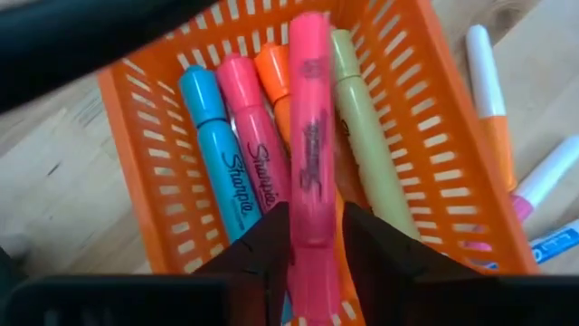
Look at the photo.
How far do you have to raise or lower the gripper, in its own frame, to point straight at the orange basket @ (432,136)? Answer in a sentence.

Go 26 mm up.

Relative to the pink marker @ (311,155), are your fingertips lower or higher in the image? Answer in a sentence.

The fingertips are lower in the image.

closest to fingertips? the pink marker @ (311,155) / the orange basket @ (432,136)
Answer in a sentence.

Pretty sure it's the pink marker.

